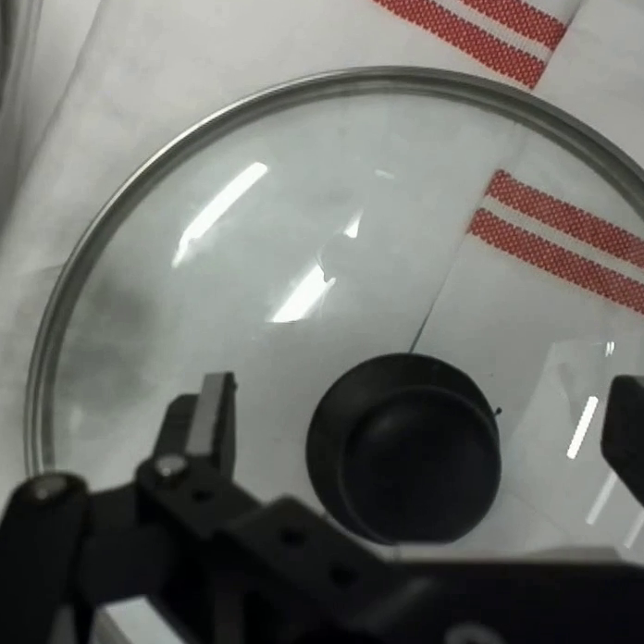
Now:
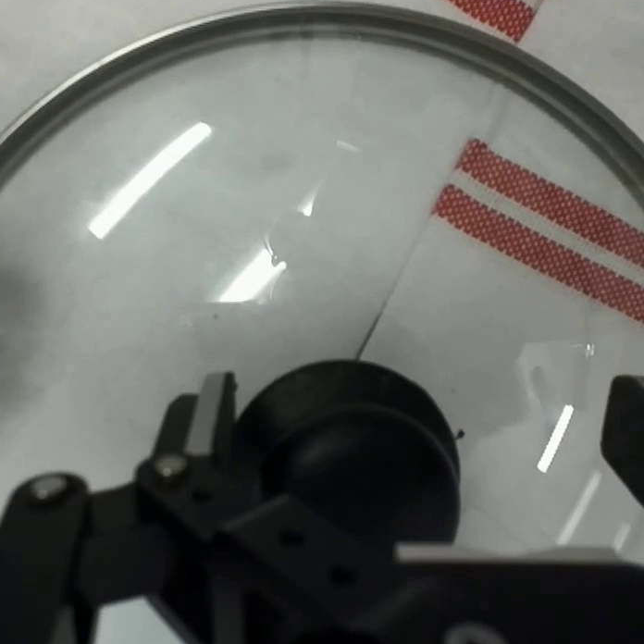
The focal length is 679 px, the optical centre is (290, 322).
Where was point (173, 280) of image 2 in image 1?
[258, 295]
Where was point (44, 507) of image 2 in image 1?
on the gripper
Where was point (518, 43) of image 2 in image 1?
[533, 90]
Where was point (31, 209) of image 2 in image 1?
[144, 242]
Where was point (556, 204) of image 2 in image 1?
[571, 220]
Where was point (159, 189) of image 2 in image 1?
[245, 221]
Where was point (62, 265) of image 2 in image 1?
[169, 285]
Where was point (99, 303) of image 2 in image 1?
[199, 316]
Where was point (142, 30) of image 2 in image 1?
[228, 96]
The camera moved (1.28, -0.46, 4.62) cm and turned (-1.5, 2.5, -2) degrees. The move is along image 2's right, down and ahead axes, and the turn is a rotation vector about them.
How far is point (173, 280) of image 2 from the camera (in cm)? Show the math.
Match in image 1: (258, 295)
Lens distortion: small
With the camera's turn undone = (258, 295) rotated by (1.5, -2.5, 2) degrees = (229, 275)
Parallax in x = 229 − 173 = 56 px
Pixels from centre = 229 − 290 = -61 px
Depth = (focal length × move right − pixels from centre × move ahead) ÷ parallax = (679 × 1.28 − (-61) × 4.62) ÷ 56 = (869.12 − (-281.82)) ÷ 56 = 1150.94 ÷ 56 = 20.6 cm
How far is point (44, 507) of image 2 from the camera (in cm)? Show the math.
Match in image 1: it moves with the camera, so can't triangulate
Depth by eye ≈ 10.2 cm
